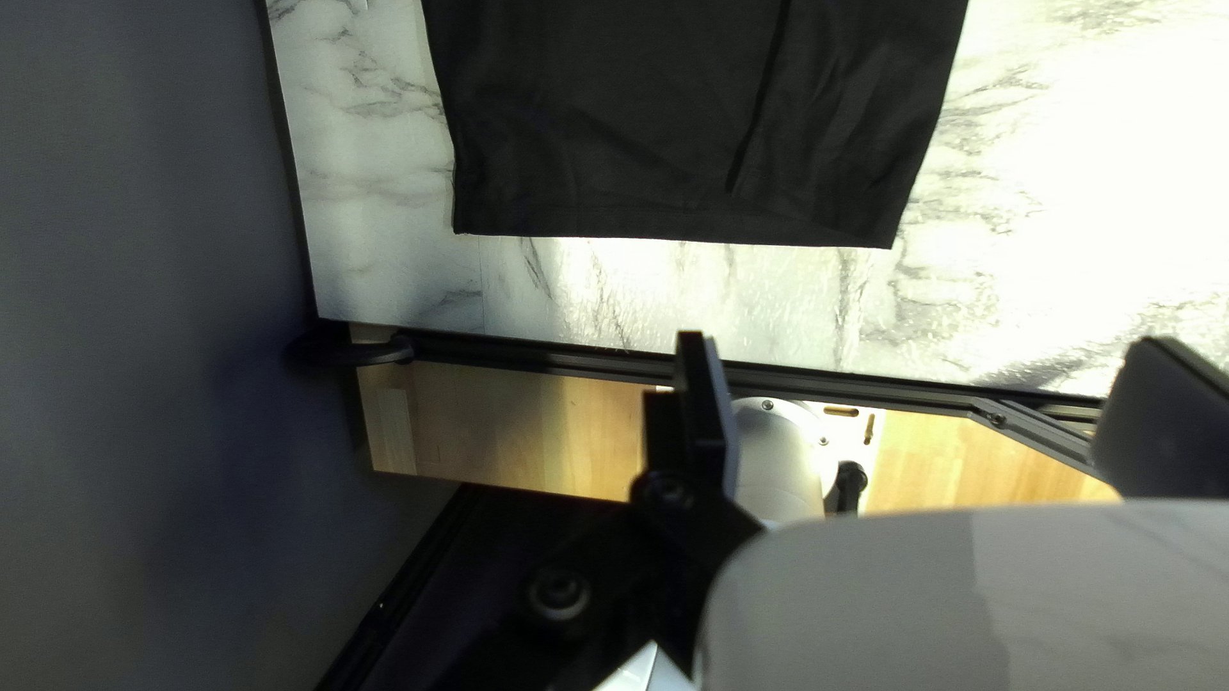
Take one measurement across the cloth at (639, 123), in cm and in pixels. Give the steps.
Actual span ~ 34.7 cm
Edges: (448, 123), (935, 123)
Span in the image = 935 - 448 = 487 px
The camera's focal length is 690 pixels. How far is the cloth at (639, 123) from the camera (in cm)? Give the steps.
Depth = focal length * actual span / span in the image = 690 * 34.7 / 487 = 49.2 cm
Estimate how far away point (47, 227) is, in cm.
39.2
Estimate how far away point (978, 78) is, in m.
0.449
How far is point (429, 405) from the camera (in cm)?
65.7
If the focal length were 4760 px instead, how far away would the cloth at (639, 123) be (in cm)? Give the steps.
Depth = focal length * actual span / span in the image = 4760 * 34.7 / 487 = 339.2 cm
